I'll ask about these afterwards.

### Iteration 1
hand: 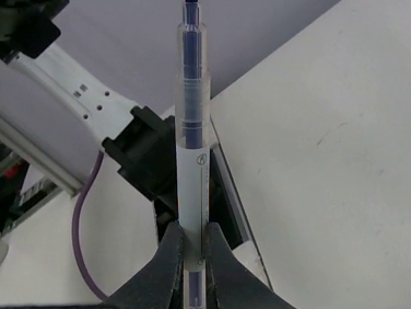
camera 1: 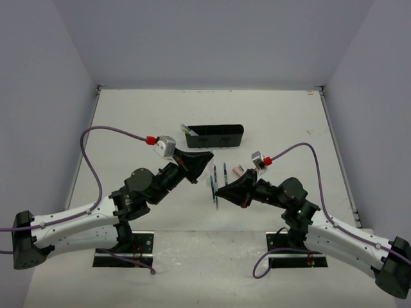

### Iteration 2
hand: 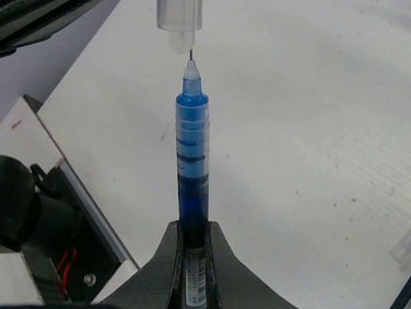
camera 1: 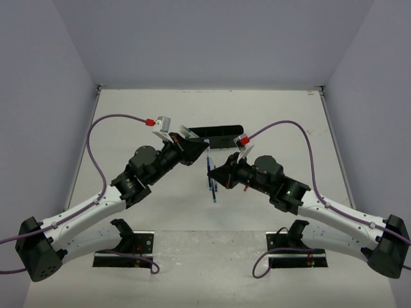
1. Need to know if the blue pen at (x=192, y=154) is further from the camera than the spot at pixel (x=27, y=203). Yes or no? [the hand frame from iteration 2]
no
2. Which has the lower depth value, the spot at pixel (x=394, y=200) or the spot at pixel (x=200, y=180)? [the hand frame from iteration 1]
the spot at pixel (x=200, y=180)
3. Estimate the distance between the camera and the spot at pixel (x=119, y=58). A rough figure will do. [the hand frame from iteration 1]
727 mm
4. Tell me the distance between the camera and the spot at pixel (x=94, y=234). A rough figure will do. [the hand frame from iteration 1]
681 mm
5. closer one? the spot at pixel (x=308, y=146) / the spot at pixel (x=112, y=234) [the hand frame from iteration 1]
the spot at pixel (x=308, y=146)
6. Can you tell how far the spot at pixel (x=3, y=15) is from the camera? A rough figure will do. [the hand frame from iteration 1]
226 mm
